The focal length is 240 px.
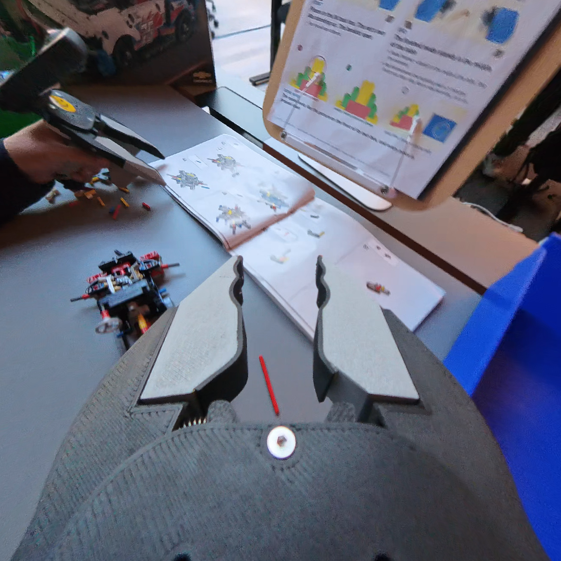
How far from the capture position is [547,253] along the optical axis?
281mm

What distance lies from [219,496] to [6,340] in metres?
0.390

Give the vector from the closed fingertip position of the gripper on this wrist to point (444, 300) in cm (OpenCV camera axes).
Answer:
(23.6, 4.3, 18.5)

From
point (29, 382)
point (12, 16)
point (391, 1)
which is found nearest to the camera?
point (29, 382)

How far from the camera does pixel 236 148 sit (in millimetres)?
482

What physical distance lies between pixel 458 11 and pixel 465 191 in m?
1.685

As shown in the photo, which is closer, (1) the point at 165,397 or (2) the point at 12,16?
(1) the point at 165,397

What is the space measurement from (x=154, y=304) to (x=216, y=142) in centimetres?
37.7

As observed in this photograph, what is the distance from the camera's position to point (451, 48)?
271 millimetres

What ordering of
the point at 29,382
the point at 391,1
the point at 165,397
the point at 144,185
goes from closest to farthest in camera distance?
the point at 165,397 → the point at 29,382 → the point at 391,1 → the point at 144,185

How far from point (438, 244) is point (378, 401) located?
0.415m

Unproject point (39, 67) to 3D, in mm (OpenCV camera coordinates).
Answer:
(-276, -244, 269)

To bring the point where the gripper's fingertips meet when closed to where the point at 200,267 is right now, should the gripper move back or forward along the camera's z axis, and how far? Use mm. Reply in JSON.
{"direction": "forward", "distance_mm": 190}

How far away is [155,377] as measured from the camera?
2.63 inches

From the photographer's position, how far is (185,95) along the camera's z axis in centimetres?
61.0

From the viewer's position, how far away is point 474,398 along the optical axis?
10.69 inches

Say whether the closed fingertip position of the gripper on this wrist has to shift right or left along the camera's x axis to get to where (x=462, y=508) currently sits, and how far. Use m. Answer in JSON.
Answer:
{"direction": "right", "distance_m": 0.033}

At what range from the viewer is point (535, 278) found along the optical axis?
0.303m

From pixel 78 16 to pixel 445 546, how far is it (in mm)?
864

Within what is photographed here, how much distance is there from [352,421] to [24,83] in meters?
0.466

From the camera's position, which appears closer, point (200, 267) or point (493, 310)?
point (493, 310)

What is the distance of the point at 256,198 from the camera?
40.4 centimetres

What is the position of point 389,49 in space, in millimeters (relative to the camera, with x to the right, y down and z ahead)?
(139, -295, 300)

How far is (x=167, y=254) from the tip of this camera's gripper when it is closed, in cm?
26.0

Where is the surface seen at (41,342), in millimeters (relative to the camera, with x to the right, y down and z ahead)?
(-283, 73, 278)

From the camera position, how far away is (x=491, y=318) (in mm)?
245

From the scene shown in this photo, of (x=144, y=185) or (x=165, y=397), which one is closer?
(x=165, y=397)
